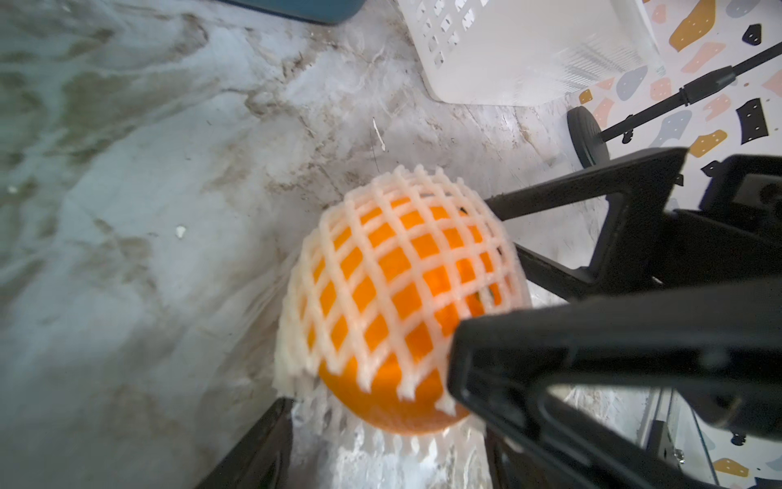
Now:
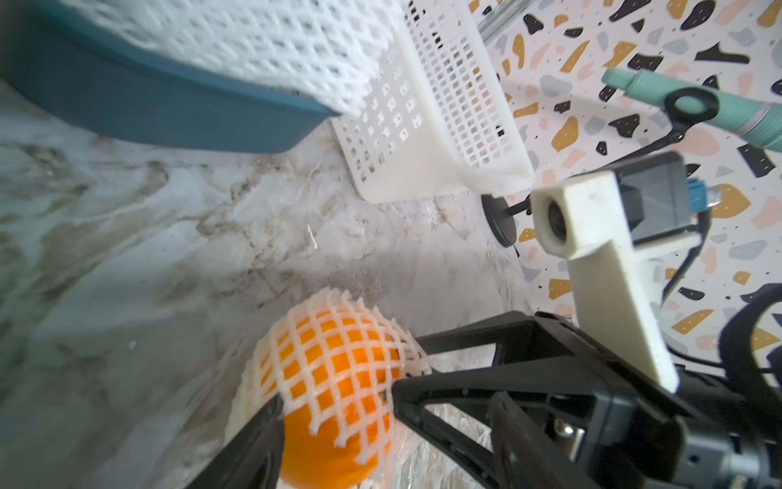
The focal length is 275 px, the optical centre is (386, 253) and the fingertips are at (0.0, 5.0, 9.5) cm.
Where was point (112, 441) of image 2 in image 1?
[166, 339]
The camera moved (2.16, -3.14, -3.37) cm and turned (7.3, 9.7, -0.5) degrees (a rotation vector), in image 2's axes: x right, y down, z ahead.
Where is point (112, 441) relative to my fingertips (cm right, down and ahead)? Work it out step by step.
Match in image 1: (166, 339)
Lens distortion: small
With the camera's turn undone = (166, 339) rotated by (-7.3, -9.7, 0.5) degrees = (59, 397)
Shift in x = 59 - 112 = -53 px
Pixels from centre = 59 - 386 = -327 px
Depth = (focal length * move right - pixels from centre * move ahead) / shift = (275 * 2.16 - (-327) * (-3.37)) / (-53) = (594 - 1101.99) / (-53) = -507.99 / (-53) = 9.6 cm
Right of the camera ≈ -9.7 cm
Down from the camera ≈ 6.1 cm
From the fingertips = (right, down, depth) - fingertips = (-9.7, 6.1, 9.6) - (0.0, 5.0, 9.5) = (-9.7, 1.1, 0.1) cm
Between the fingers? no
